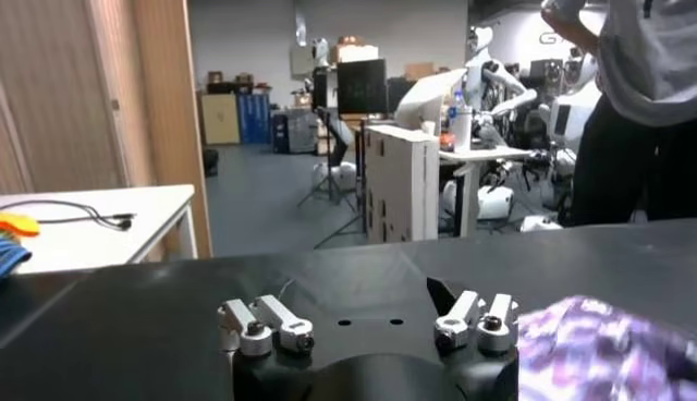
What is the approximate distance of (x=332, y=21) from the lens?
6537mm

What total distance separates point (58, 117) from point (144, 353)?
172.2 cm

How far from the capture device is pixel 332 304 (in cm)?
47.2

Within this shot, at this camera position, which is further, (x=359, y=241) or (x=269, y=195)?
(x=269, y=195)

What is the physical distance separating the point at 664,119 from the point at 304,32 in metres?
6.524

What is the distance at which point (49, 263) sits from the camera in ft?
2.039

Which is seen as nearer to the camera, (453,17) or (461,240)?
(461,240)

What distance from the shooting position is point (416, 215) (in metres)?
1.392

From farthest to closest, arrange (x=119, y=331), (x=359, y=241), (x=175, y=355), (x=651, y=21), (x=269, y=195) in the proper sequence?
1. (x=269, y=195)
2. (x=359, y=241)
3. (x=651, y=21)
4. (x=119, y=331)
5. (x=175, y=355)

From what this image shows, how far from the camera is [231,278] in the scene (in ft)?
1.782

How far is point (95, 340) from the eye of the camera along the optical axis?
1.355ft

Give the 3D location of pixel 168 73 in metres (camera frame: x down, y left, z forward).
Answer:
(-0.673, 0.949, 1.866)

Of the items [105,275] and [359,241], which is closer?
[105,275]

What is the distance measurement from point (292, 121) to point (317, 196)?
2.900 meters

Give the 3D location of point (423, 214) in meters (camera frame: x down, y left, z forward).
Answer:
(0.047, -0.288, 1.395)

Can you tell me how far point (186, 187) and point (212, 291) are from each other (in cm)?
73.2

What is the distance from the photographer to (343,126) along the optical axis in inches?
143.83

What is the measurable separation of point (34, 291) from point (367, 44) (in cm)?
689.2

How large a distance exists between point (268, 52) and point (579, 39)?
6.331 m

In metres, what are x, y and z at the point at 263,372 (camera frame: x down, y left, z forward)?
(0.067, 0.034, 0.141)

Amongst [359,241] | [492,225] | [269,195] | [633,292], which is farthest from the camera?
[269,195]

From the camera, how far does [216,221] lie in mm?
3131

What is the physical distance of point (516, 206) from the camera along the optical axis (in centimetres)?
325.2
